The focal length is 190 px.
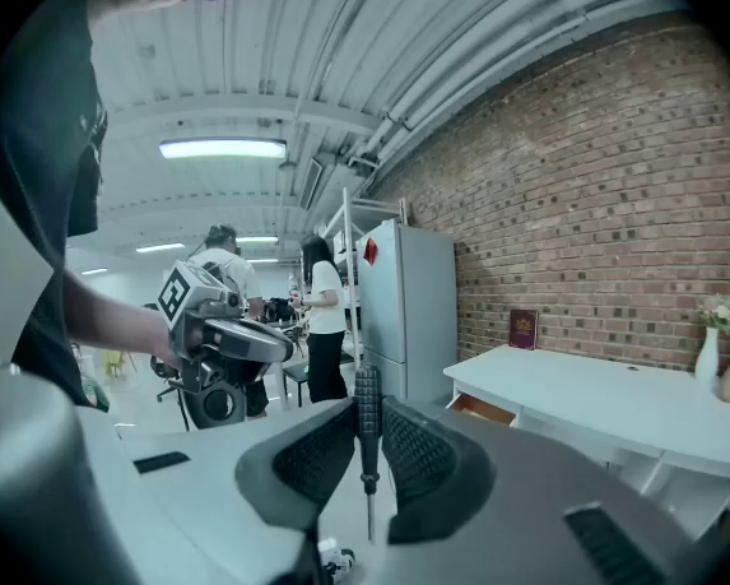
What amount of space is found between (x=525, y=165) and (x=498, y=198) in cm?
26.7

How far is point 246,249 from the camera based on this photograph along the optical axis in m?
4.04

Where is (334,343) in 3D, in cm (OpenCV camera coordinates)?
(-20.9, 34.7, 127.9)

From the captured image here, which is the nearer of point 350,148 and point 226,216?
point 350,148

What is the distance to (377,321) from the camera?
1.28 metres

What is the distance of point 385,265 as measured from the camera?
1.15 metres

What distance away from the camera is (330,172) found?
7.150 feet

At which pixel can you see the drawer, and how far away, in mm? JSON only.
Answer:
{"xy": [484, 412], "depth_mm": 680}

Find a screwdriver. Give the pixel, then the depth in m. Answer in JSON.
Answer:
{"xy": [367, 423], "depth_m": 0.099}

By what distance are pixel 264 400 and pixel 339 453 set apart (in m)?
1.28

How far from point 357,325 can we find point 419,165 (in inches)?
63.40

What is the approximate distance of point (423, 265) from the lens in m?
1.17

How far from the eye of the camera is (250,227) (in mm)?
3989

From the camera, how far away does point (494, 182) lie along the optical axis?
1026 millimetres

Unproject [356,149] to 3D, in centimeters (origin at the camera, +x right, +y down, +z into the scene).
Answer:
(-10.4, -157.3, 185.8)

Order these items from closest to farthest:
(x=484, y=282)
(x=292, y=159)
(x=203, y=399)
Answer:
1. (x=203, y=399)
2. (x=484, y=282)
3. (x=292, y=159)

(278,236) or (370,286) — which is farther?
(278,236)

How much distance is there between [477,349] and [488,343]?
111 mm

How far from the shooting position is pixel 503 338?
104.6cm
